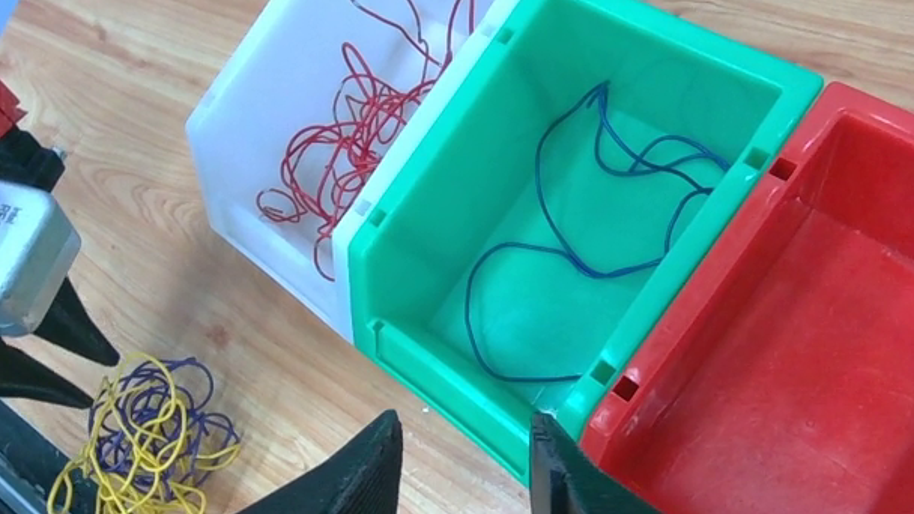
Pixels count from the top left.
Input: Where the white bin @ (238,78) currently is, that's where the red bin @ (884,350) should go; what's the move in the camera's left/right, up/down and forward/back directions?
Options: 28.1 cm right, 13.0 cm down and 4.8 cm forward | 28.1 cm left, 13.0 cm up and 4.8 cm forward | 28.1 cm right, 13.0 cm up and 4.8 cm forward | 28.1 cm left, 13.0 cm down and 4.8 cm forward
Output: 28.1 cm left, 13.0 cm up and 4.8 cm forward
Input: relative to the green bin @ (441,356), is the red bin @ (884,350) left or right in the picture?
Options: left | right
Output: right
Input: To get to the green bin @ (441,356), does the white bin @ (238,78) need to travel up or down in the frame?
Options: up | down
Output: down
